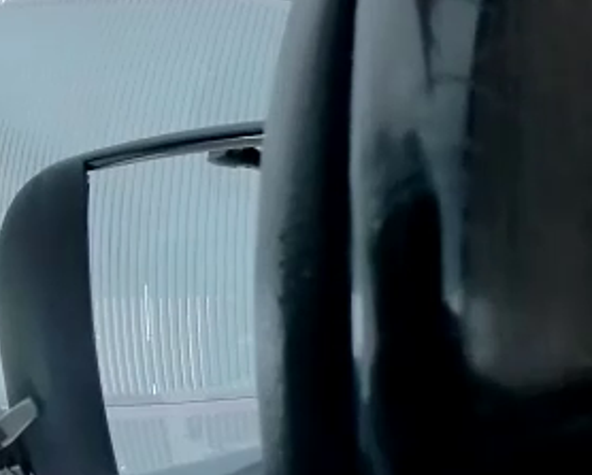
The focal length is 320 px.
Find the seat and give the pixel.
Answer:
[484,288]

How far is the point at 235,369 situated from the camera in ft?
2.59

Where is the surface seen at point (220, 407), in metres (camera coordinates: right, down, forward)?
(-0.209, 0.402, 0.771)

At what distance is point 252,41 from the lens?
0.92 metres

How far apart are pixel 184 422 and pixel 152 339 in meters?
0.21

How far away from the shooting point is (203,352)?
2.606 feet

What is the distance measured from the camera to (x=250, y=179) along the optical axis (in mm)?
860

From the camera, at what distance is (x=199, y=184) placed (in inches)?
33.80

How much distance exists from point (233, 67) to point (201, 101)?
5.04 inches

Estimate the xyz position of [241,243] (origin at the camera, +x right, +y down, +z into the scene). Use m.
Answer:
(-0.132, 0.015, 0.841)

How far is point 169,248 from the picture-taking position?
83.3 cm

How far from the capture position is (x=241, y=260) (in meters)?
0.83

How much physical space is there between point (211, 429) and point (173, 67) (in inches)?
36.30

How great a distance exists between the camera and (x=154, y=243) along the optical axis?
83.2 centimetres
